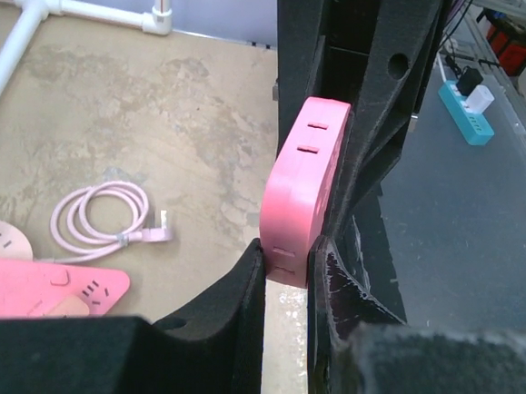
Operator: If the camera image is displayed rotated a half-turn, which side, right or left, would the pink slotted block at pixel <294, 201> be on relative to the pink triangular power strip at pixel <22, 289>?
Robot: Left
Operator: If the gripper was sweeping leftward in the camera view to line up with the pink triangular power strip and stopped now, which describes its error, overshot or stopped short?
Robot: Stopped short
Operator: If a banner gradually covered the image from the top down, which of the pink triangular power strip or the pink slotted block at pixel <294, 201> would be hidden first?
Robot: The pink slotted block
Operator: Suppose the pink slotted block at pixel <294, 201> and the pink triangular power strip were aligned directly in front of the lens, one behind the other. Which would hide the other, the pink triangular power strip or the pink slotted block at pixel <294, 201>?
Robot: The pink slotted block
